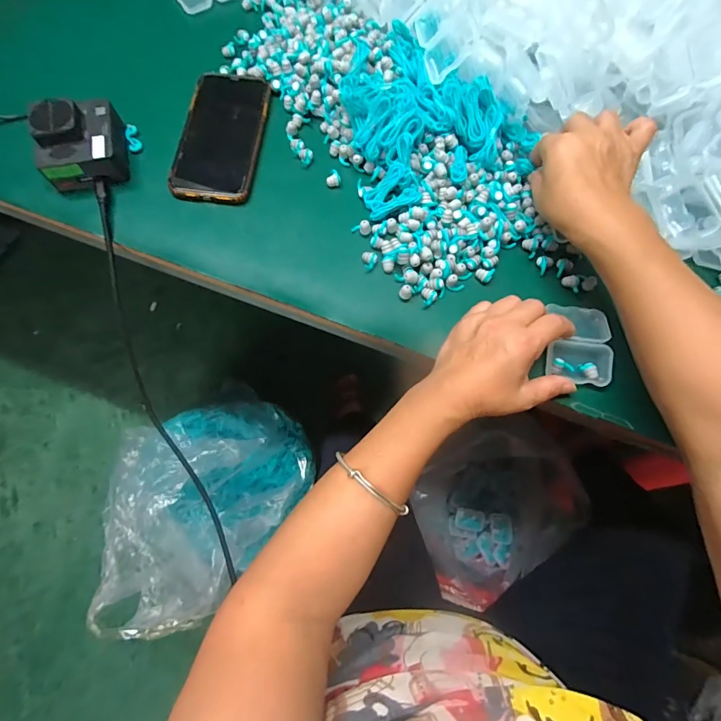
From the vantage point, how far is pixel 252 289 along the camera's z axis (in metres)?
0.37

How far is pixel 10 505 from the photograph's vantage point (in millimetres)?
943

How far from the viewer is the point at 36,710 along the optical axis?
83.9 cm

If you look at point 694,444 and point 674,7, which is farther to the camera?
point 674,7

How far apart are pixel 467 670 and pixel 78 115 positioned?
0.59m

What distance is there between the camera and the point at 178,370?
1.09m

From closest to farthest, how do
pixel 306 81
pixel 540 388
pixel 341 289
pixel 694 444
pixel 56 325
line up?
pixel 694 444, pixel 540 388, pixel 341 289, pixel 306 81, pixel 56 325

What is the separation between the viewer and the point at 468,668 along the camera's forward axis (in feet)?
1.02

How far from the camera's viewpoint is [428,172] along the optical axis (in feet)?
1.30

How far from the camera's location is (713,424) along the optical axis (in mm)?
256

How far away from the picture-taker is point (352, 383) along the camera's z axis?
1.05m

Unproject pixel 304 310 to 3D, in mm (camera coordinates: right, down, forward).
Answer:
(-52, -46, 371)

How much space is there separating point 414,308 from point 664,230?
25.8 centimetres

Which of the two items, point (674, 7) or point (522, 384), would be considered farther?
point (674, 7)

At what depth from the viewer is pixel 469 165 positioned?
0.40 meters

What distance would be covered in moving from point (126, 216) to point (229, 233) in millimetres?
103

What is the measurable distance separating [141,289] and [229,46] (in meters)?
0.78

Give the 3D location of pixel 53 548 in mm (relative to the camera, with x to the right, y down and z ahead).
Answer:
(-722, 442, 928)

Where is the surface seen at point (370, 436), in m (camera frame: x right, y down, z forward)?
(0.007, 0.060, 0.316)

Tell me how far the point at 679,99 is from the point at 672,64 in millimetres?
32

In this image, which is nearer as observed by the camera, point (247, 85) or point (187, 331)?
point (247, 85)

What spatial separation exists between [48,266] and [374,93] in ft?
3.36

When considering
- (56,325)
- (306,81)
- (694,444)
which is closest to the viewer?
(694,444)
